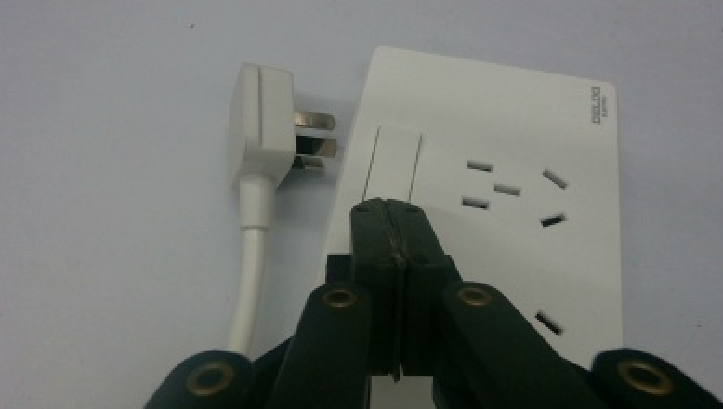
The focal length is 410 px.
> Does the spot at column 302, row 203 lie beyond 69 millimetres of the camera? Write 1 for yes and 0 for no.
1
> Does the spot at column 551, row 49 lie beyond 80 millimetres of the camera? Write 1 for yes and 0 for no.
1
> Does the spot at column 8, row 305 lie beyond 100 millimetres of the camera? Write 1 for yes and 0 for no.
1
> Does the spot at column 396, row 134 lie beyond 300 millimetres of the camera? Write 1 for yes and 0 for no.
0
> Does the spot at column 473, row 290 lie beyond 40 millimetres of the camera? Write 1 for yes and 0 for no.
1
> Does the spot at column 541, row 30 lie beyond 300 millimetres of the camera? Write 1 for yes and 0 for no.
0
